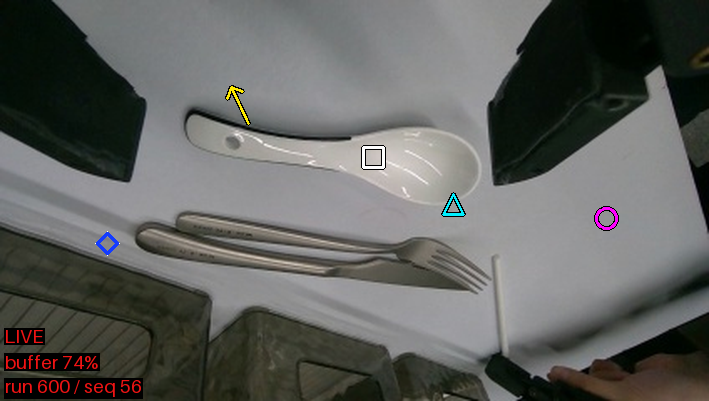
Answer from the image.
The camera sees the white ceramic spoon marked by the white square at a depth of 181mm.
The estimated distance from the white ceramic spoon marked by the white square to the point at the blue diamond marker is 142mm.
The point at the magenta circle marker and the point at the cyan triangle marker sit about 136mm from each other.
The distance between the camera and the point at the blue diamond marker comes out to 183mm.
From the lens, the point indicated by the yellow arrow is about 145mm away.
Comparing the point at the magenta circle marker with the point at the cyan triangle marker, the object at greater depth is the point at the magenta circle marker.
